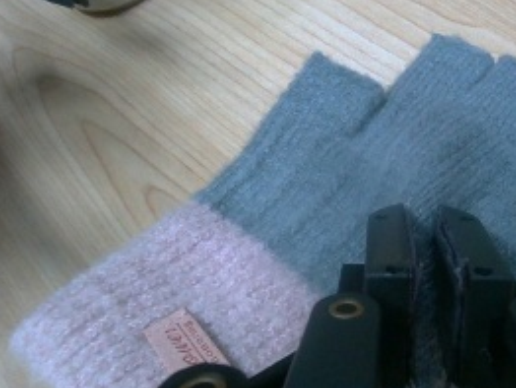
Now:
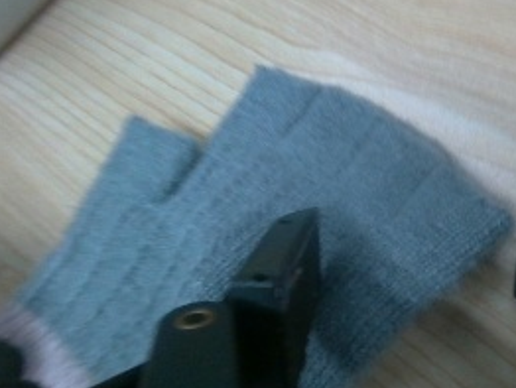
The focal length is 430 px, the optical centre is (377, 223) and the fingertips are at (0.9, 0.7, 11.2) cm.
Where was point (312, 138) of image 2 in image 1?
[495, 95]
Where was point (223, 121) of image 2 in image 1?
[404, 75]
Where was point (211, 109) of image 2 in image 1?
[366, 66]
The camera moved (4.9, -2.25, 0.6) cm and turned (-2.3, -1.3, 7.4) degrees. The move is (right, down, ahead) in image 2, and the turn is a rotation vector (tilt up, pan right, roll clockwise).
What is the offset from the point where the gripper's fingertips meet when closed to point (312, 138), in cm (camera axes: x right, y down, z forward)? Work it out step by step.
Same point in image 1: (495, 95)
Lens distortion: small
Without the rotation = (495, 95) rotated by (2.3, 1.3, -7.4) degrees = (488, 60)
Parallax in x = 488 - 312 = 176 px
Pixels from centre = 488 - 377 = 111 px
Depth = (focal length * move right - pixels from centre * move ahead) / parallax = (430 * 4.9 - 111 * 0.6) / 176 = (2107 - 66.6) / 176 = 2040.4 / 176 = 11.6 cm
Right of the camera = (x - centre x) * depth / focal length = (312 - 377) * 11.6 / 430 = -1.8 cm
Down from the camera = (y - centre y) * depth / focal length = (138 - 223) * 11.6 / 430 = -2.3 cm
Offset = (right, down, depth) - fingertips = (-1.8, -2.3, 11.6) - (0.9, 0.7, 11.2) = (-2.7, -3.0, 0.4) cm
Between the fingers? no
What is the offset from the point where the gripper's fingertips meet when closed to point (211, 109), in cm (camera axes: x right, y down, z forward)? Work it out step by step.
Same point in image 1: (366, 66)
Lens distortion: small
Without the rotation = (366, 66) rotated by (2.3, 1.3, -7.4) degrees = (354, 48)
Parallax in x = 354 - 211 = 143 px
Pixels from centre = 354 - 377 = -23 px
Depth = (focal length * move right - pixels from centre * move ahead) / parallax = (430 * 4.9 - (-23) * 0.6) / 143 = (2107 - (-13.8)) / 143 = 2120.8 / 143 = 14.8 cm
Right of the camera = (x - centre x) * depth / focal length = (211 - 377) * 14.8 / 430 = -5.7 cm
Down from the camera = (y - centre y) * depth / focal length = (109 - 223) * 14.8 / 430 = -3.9 cm
Offset = (right, down, depth) - fingertips = (-5.7, -3.9, 14.8) - (0.9, 0.7, 11.2) = (-6.6, -4.6, 3.6) cm
Between the fingers? no
